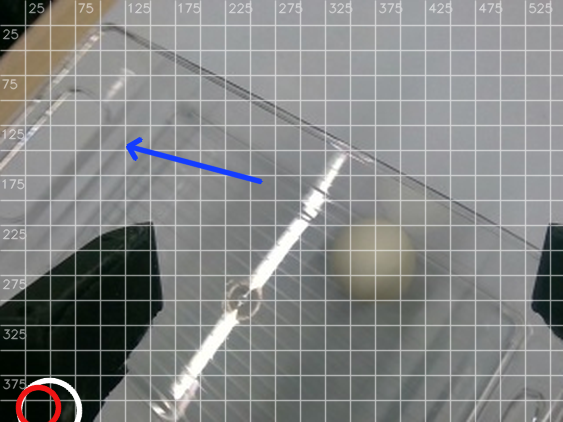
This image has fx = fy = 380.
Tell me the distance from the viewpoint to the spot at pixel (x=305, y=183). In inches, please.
9.2
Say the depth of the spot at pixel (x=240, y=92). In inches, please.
10.7
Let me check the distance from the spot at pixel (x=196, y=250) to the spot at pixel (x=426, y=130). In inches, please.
6.2
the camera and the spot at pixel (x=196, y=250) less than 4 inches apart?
no
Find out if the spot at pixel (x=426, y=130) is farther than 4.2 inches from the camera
yes
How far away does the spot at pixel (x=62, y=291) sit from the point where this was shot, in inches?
2.5
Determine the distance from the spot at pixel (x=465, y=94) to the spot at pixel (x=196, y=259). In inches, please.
7.6
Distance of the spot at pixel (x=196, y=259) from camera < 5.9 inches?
no
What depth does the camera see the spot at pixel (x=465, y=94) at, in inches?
8.8
